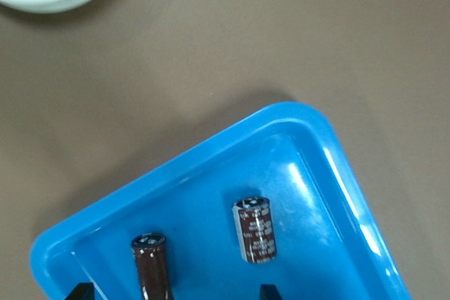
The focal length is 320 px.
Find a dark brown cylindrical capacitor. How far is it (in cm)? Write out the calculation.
Pixel: (149, 253)
Edge pixels: (139, 274), (167, 270)
Size in pixels = sqrt((167 - 139)**2 + (274 - 270)**2) = 28 px
Real size ~ 2.3 cm
Depth = focal length * real size / size in pixels = 320 * 2.3 / 28 = 26.3 cm
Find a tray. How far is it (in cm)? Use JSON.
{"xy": [334, 273], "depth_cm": 27.9}
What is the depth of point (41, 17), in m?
0.24
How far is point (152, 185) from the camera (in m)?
0.23
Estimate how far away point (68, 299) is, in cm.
13.3
